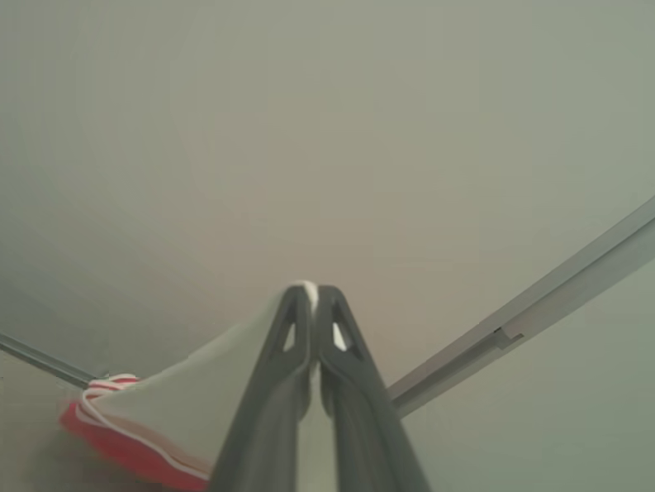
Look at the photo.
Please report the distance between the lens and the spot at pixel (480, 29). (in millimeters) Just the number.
326
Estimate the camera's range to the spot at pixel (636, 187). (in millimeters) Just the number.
404
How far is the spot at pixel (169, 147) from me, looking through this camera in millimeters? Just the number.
362
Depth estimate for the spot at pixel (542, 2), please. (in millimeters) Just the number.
319
